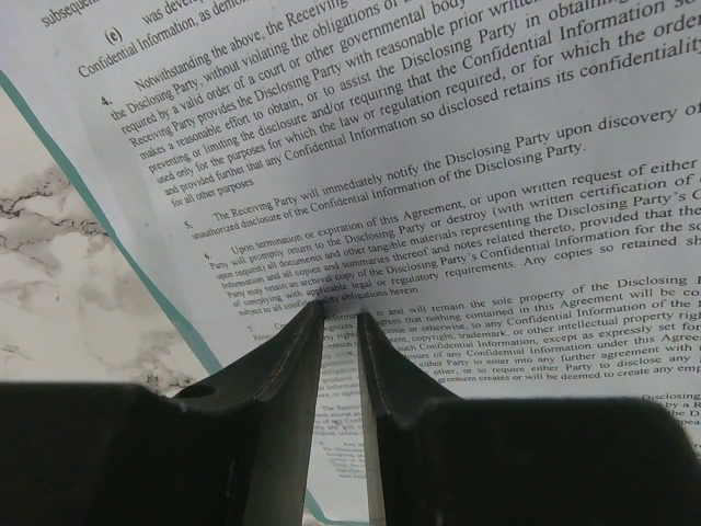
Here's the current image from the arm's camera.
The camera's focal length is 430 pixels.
Checking the point at (474,376) against the point at (214,338), the one with less depth is the point at (474,376).
The range from the camera to the point at (562,307) is 127 mm.
The point at (441,377) has a depth from the camera of 157 mm.
The vector from the point at (358,147) to the point at (441,377) has a length of 89 mm.
The camera sees the point at (259,236) at a depth of 140 mm.
The estimated distance from the point at (562,307) to the point at (259,236) is 96 mm.
Comparing the point at (358,147) and the point at (382,298), the smaller distance from the camera belongs to the point at (358,147).
The Euclidean distance from the point at (382,298) to the point at (214,338) measures 78 mm.
